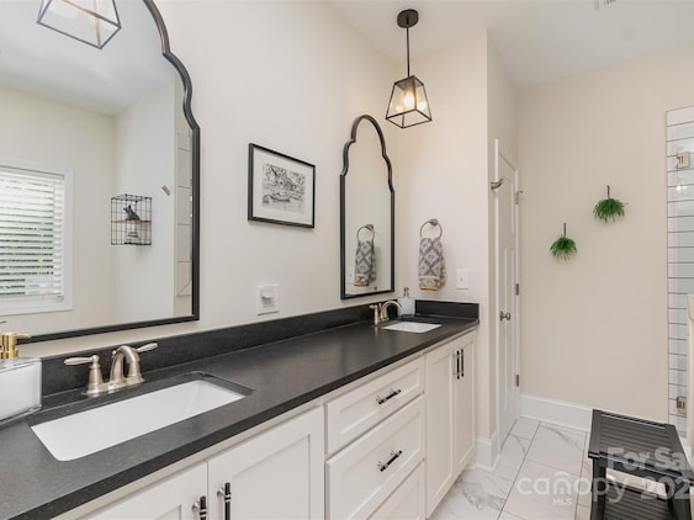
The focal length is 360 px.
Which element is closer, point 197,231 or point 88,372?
point 88,372

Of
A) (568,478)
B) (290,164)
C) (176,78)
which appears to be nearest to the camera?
(176,78)

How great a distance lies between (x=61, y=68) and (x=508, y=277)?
272cm

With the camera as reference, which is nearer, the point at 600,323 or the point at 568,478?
the point at 568,478

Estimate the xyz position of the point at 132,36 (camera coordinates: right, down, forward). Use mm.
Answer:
(-705, -735, 1169)

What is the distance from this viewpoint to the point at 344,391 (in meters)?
1.13

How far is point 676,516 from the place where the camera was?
1528mm

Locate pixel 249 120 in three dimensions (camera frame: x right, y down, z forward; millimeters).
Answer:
(-422, -605, 1547)

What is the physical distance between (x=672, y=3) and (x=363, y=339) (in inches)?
100.0

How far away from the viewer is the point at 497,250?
2.37 m

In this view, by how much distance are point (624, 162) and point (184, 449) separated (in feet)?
10.6

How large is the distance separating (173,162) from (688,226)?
310cm

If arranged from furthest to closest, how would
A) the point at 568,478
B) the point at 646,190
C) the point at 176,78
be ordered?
the point at 646,190, the point at 568,478, the point at 176,78

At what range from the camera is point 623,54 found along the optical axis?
8.42 feet

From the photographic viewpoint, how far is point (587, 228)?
277 cm

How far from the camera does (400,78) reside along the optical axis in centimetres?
265

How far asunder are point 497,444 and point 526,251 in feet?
4.95

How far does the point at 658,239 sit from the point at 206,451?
3079 millimetres

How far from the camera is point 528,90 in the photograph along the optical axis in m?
3.02

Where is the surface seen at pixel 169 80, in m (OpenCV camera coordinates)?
(-0.63, -0.63, 1.26)

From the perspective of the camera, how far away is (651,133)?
8.39ft

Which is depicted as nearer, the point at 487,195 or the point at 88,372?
the point at 88,372

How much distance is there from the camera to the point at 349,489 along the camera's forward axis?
1.15 m
